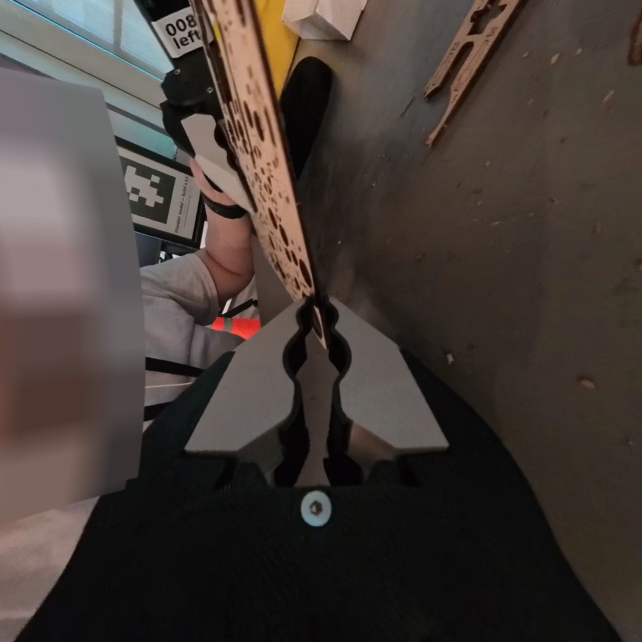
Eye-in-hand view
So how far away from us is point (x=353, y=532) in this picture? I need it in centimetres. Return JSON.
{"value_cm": 4.7}
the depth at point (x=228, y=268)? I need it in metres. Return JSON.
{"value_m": 0.480}
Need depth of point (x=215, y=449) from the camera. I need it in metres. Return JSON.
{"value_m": 0.064}
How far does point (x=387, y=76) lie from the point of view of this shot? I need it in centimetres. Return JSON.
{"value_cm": 16.9}
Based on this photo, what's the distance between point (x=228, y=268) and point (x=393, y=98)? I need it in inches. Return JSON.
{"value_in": 15.1}
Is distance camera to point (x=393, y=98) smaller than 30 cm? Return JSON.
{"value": true}
